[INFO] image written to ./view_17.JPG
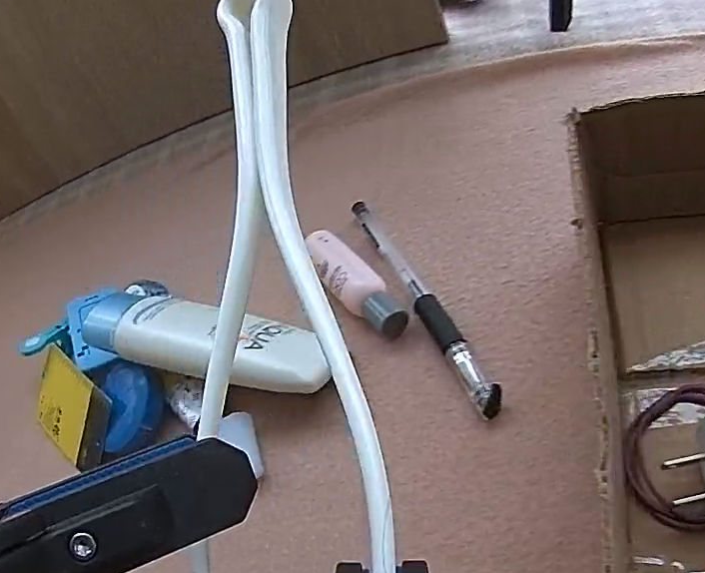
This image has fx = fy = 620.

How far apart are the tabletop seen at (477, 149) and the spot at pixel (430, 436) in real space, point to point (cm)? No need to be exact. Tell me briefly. Just about 17 cm.
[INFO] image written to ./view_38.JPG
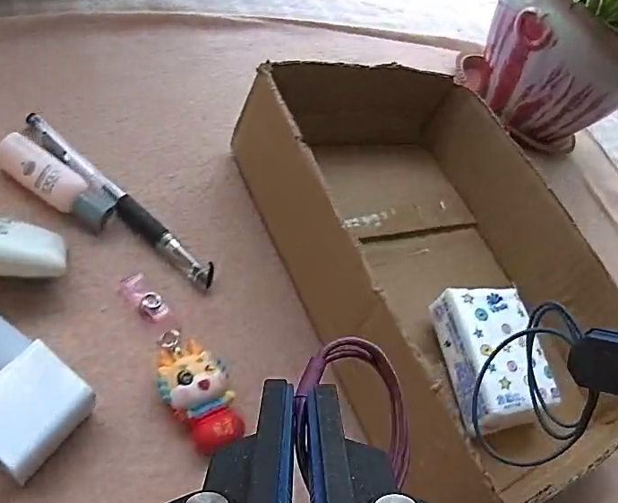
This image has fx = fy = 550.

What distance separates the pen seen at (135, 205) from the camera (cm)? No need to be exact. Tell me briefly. Estimated at 27 cm.
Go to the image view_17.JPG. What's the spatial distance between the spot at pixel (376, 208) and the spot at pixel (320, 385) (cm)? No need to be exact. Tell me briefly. ~12 cm
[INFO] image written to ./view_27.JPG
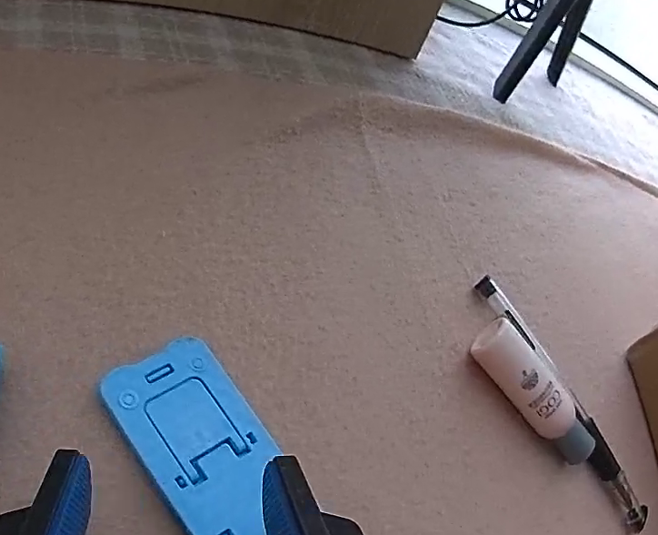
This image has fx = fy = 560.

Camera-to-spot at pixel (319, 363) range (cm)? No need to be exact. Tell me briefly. 19 cm.
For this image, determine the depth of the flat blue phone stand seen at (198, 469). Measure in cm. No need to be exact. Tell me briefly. It's about 14 cm away.
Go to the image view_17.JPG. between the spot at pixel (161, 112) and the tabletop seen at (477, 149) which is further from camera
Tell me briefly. It would be the spot at pixel (161, 112).
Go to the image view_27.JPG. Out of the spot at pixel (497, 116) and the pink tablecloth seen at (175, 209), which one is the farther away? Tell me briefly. The farther one is the spot at pixel (497, 116).
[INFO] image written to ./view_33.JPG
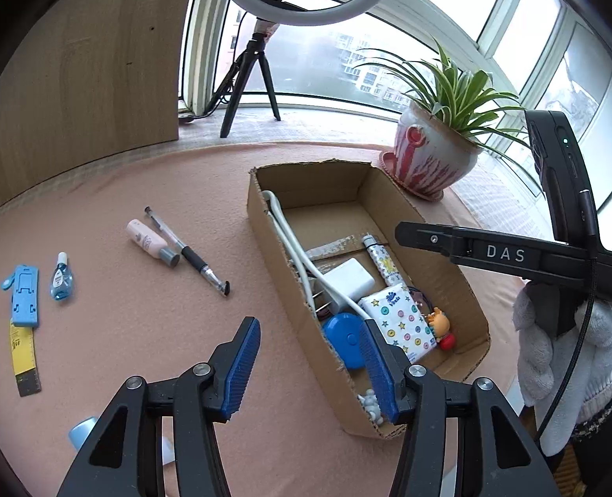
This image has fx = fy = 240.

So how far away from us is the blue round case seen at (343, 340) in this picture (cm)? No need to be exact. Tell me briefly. It's about 18 cm away.
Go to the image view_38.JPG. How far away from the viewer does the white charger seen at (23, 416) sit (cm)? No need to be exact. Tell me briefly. Looks like 18 cm.
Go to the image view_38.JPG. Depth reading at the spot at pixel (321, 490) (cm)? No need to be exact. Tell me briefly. It's about 9 cm away.
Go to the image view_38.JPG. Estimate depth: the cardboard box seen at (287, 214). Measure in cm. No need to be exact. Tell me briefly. Roughly 28 cm.
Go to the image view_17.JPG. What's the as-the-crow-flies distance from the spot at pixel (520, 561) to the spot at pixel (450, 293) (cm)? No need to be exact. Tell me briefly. 12 cm
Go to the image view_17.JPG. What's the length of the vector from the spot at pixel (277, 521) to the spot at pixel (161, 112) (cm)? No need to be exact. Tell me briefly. Roughly 38 cm in a straight line.
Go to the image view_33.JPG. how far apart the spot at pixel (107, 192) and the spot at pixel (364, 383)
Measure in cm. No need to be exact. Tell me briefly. Somewhere around 38 cm.
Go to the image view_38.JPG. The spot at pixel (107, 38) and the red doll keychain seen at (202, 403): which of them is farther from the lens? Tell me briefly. Farther: the spot at pixel (107, 38)
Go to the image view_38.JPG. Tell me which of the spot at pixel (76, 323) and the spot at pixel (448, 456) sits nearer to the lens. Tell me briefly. Pretty sure it's the spot at pixel (448, 456).
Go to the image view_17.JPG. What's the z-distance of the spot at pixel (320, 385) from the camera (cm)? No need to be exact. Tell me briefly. 25 cm, roughly.
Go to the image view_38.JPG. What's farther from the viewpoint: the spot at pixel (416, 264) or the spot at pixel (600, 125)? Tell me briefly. I think the spot at pixel (600, 125).
